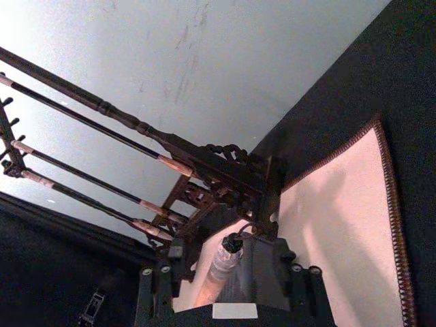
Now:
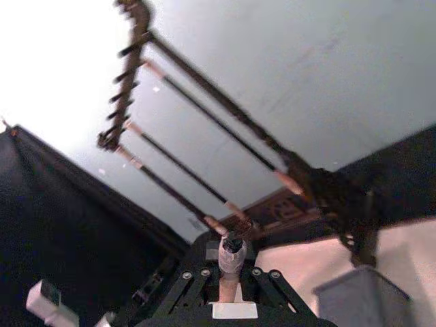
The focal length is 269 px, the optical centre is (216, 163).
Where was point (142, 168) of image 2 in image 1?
[55, 187]
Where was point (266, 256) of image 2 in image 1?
[208, 246]
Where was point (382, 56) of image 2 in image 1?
[251, 21]
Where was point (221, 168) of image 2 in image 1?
[157, 169]
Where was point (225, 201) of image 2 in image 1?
[139, 200]
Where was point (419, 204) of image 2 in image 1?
[308, 158]
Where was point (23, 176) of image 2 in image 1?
out of view
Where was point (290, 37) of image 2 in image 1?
[163, 19]
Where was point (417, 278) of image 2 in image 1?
[302, 232]
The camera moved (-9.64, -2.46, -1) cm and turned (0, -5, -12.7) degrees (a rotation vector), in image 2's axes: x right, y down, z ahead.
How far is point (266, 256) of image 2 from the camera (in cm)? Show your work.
In image 1: (208, 246)
Lens distortion: small
Corrected for the turn = (208, 246) rotated by (0, 5, 12.7) degrees = (213, 245)
Disparity in x = 213 - 266 = -53 px
Pixels from centre = 213 - 216 = -3 px
Depth = (focal length × move right - pixels from centre × move ahead) / disparity = (269 × (-9.64) - (-3) × (-1)) / (-53) = (-2593.16 - 3) / (-53) = -2596.16 / (-53) = 49.0 cm
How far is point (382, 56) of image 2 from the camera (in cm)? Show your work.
In image 1: (251, 21)
Lens distortion: small
Corrected for the turn = (251, 21) rotated by (0, 5, 12.7) degrees = (306, 32)
Disparity in x = 306 - 382 = -76 px
Pixels from centre = 306 - 216 = 90 px
Depth = (focal length × move right - pixels from centre × move ahead) / disparity = (269 × (-9.64) - 90 × (-1)) / (-76) = (-2593.16 - (-90)) / (-76) = -2503.16 / (-76) = 32.9 cm
